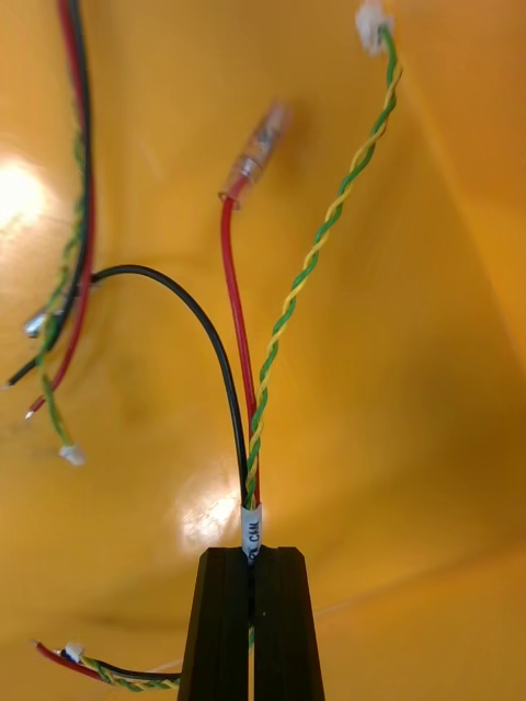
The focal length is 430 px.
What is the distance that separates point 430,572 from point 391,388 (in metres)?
0.071

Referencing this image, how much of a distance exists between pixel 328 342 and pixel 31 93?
90 millimetres

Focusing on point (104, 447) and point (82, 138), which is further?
point (104, 447)

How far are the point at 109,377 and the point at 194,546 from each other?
0.213 ft

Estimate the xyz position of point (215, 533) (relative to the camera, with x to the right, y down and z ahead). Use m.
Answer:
(-0.012, 0.060, 0.140)

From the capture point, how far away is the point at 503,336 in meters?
0.112

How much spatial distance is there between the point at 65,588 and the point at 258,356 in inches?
4.45

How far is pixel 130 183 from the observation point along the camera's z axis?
3.95 inches

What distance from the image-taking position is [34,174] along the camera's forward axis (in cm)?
10.0

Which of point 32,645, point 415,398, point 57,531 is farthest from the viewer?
point 32,645

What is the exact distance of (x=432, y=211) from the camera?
0.101 m

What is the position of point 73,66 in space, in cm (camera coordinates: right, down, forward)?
(-3.8, -6.0, 9.1)

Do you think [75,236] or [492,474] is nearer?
[75,236]

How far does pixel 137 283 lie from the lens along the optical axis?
0.359 ft

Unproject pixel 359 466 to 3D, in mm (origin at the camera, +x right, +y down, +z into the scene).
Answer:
(32, 34, 128)

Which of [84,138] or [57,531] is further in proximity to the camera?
[57,531]

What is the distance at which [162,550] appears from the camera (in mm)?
143

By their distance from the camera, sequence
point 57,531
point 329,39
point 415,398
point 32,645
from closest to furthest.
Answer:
1. point 329,39
2. point 415,398
3. point 57,531
4. point 32,645

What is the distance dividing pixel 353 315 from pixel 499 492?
7.4 cm

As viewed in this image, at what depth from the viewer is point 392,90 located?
92 mm

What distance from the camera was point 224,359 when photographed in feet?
0.371

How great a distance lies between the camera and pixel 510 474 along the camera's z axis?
0.128 meters

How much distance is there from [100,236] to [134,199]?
0.012 m
